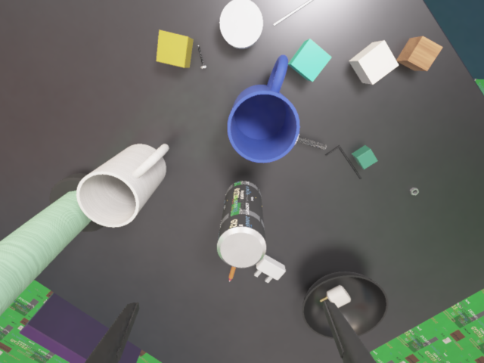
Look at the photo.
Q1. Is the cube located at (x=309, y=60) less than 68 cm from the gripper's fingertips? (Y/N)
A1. Y.

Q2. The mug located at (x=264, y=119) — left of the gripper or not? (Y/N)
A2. N.

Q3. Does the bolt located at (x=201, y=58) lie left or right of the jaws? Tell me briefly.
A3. Confirmed: left.

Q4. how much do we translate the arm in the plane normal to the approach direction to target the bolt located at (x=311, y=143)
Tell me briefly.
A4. 10.5 cm right and 1.3 cm up should do it.

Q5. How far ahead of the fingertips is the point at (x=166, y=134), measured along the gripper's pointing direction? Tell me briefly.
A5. Around 27.8 cm forward.

